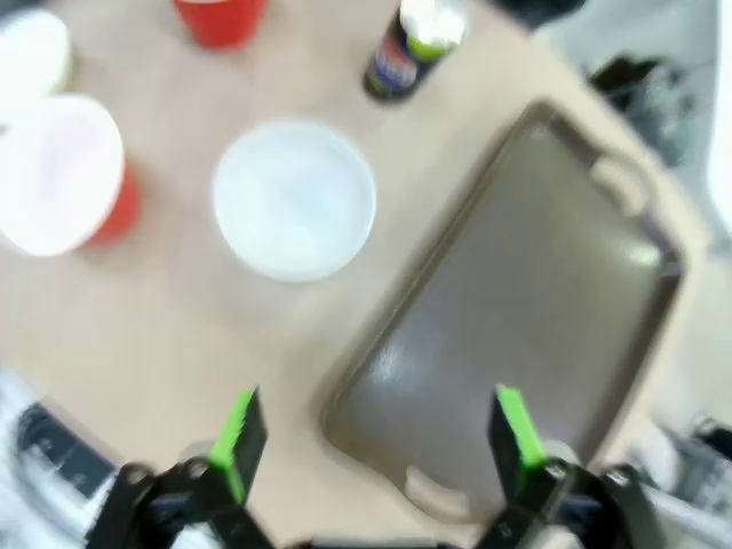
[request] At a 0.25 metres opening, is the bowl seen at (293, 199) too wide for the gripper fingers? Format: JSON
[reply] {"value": false}
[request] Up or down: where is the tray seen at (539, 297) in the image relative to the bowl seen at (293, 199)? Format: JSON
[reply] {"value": "down"}
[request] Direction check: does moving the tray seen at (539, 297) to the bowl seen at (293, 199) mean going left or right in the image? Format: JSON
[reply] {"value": "left"}
